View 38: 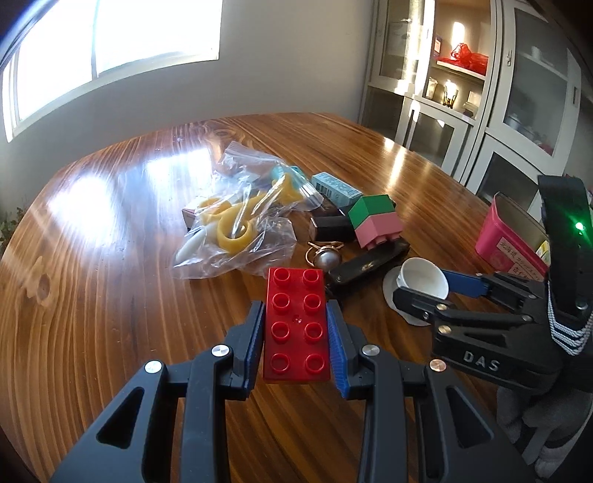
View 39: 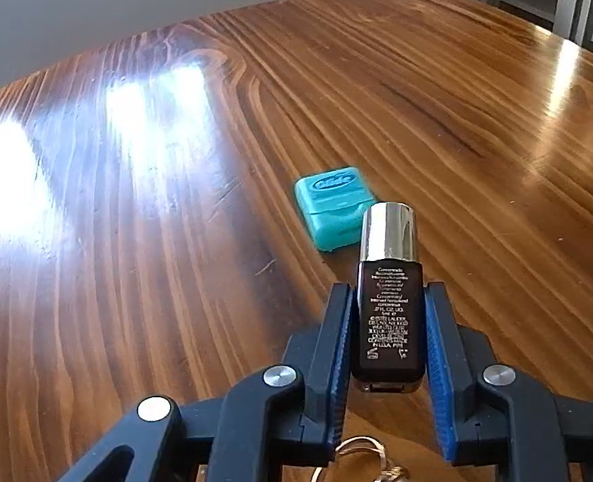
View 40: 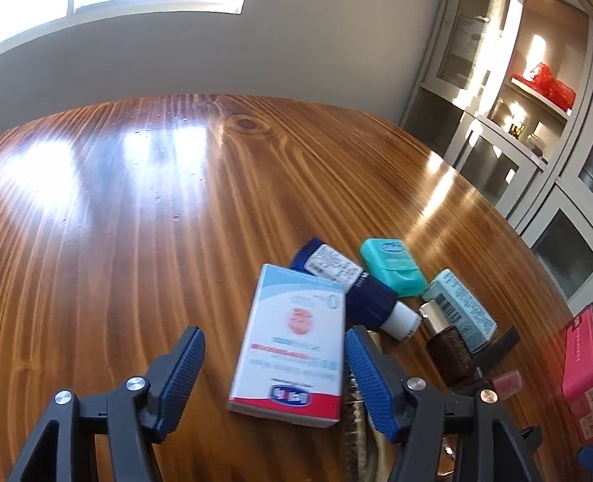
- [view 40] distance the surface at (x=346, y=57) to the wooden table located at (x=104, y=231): 47.7 inches
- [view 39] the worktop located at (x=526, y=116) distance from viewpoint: 11.5 inches
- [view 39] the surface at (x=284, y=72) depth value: 15.0 inches
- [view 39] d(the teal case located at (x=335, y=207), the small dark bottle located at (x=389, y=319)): 4.6 inches
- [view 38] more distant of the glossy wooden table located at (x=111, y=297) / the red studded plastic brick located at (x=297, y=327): The glossy wooden table
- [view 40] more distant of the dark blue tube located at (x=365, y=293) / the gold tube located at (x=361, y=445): The dark blue tube
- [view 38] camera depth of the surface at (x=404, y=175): 14.7 inches
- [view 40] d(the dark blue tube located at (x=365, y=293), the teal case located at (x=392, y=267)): 1.6 inches
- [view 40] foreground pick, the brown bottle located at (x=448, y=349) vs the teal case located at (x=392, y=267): The brown bottle
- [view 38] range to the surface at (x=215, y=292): 6.9 inches
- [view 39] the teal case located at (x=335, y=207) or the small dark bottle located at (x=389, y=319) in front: The small dark bottle
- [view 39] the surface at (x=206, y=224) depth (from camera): 9.8 inches
